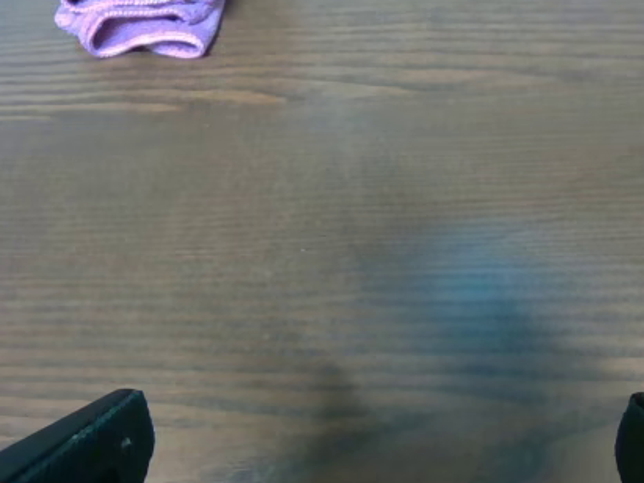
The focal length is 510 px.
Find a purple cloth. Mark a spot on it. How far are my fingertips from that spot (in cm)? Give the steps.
Where the fingertips would meet: pixel (376, 417), depth ≈ 9.5 cm
Purple cloth: pixel (119, 22), depth ≈ 31.5 cm
Ahead = object depth - fingertip depth = 31.5 - 9.5 = 22.0 cm
Right of the fingertips ≈ -16.2 cm
Down from the fingertips ≈ -16.7 cm
Distance = √(ahead² + right² + down²) = √(22.0² + (-16.2)² + (-16.7)²) = 32.0 cm
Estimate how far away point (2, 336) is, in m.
0.22
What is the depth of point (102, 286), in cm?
23.0
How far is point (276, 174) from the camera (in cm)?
26.3
